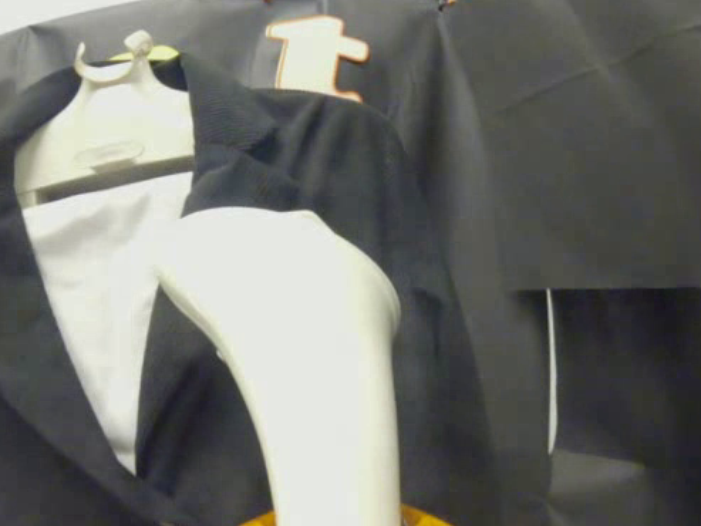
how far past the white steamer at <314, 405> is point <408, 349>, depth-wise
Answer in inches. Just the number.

6.2

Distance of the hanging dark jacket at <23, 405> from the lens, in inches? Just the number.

7.2

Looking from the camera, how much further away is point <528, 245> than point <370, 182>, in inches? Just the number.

19.2

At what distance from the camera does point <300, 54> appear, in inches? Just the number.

31.1

